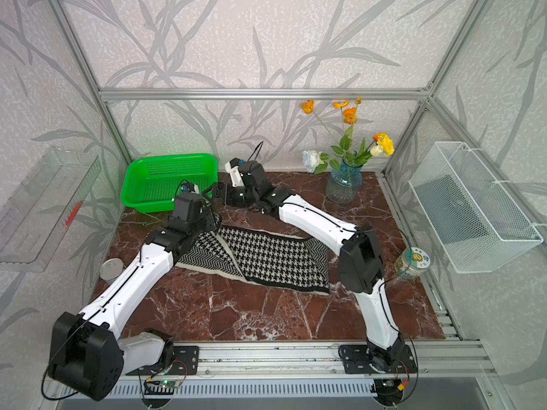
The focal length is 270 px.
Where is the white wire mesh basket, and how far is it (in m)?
(443, 183), 0.944 m
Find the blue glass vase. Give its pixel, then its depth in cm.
(343, 184), 103.5 cm
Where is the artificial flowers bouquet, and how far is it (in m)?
(347, 149), 0.941 m
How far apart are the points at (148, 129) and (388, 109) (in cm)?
96.6
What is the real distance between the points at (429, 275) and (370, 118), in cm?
63.4
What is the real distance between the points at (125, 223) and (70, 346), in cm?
67.1
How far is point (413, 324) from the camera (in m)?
0.82
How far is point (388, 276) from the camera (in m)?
0.92
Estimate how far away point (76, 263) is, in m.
0.88
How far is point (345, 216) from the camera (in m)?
1.08
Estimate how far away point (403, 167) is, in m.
1.16
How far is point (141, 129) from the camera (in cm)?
109.8
